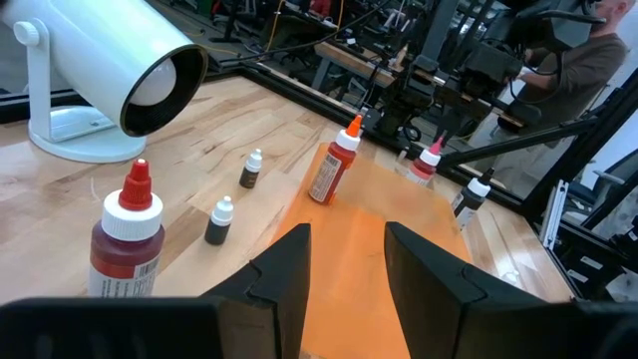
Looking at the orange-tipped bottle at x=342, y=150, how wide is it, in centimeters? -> 3.1 centimeters
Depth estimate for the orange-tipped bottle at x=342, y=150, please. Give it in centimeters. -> 38.8 centimeters
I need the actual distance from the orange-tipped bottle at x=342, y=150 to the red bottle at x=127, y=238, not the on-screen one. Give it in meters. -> 0.266 meters
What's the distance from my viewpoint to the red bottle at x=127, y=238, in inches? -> 6.4 inches
